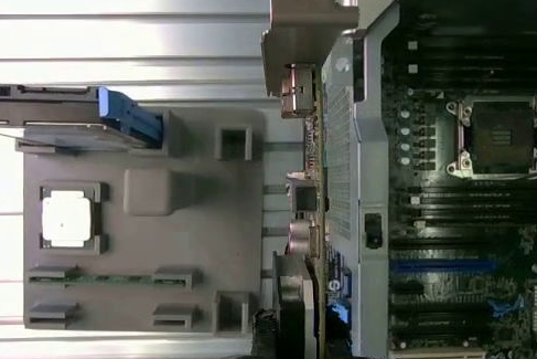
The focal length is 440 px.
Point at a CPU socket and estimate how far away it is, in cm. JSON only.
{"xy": [501, 140], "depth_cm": 39.3}
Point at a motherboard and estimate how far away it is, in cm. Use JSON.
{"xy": [511, 173], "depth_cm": 39.4}
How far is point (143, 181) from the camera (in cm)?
26.0
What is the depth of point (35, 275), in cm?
37.2
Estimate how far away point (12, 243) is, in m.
0.403
